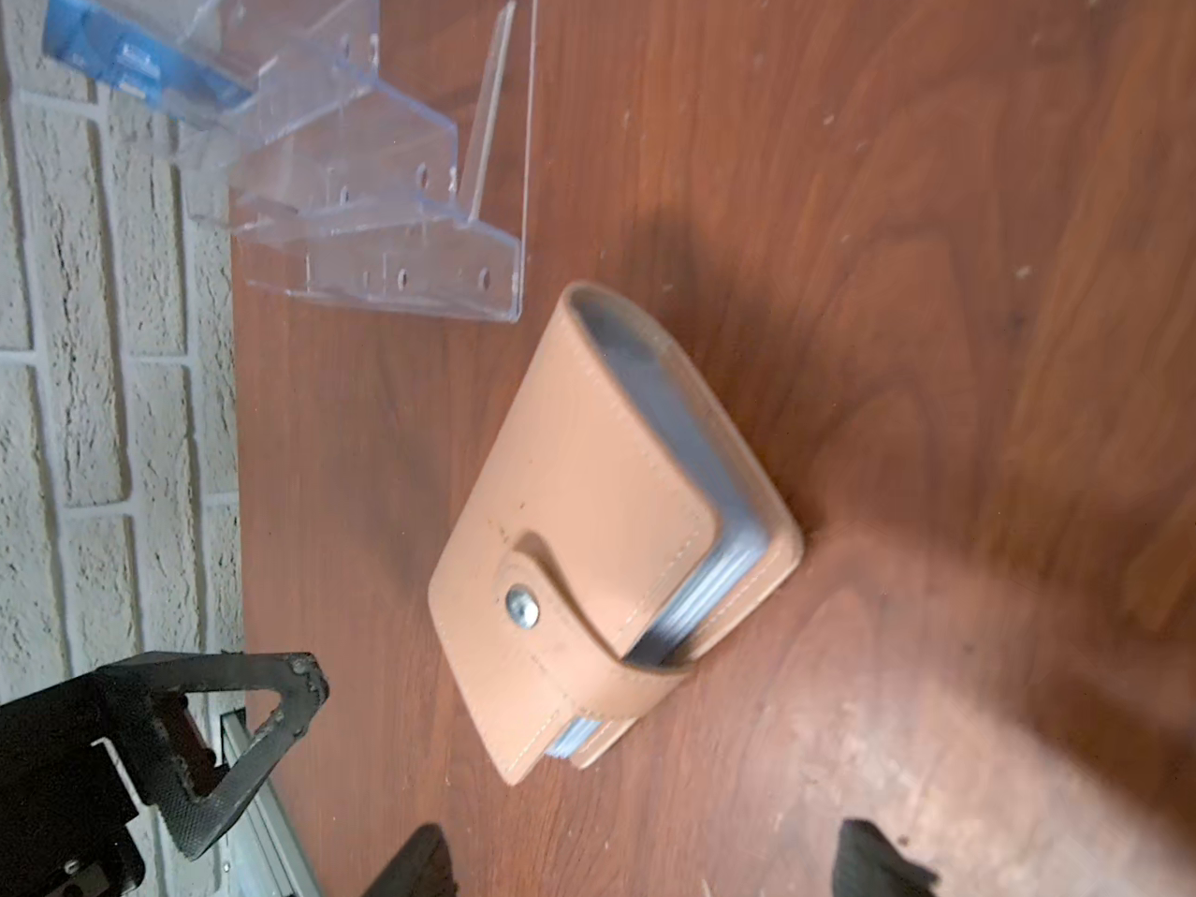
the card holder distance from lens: 13 centimeters
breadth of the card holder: 7 centimeters
